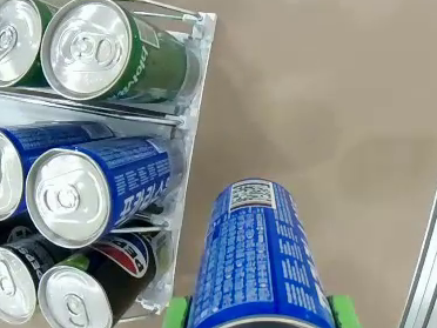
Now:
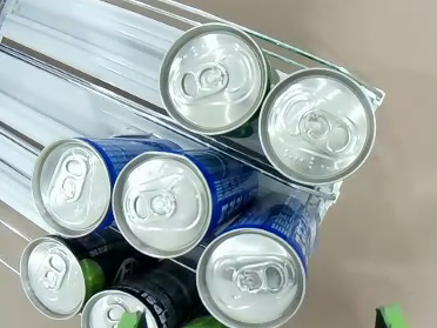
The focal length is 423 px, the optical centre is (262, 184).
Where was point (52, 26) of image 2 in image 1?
out of view
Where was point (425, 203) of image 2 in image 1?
[288, 109]
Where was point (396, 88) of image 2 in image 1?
[230, 8]
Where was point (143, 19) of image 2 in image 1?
hidden
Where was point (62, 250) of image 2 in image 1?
out of view
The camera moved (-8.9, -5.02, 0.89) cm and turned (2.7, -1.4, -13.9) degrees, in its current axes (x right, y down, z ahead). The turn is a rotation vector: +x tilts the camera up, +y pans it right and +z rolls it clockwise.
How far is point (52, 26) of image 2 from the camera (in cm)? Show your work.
Match in image 1: out of view, so can't triangulate
Depth by eye ≈ 34.3 cm
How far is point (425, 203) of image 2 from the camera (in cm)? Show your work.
Match in image 1: (288, 109)
Lens distortion: too large to triangulate
Depth by eye ≈ 31.6 cm
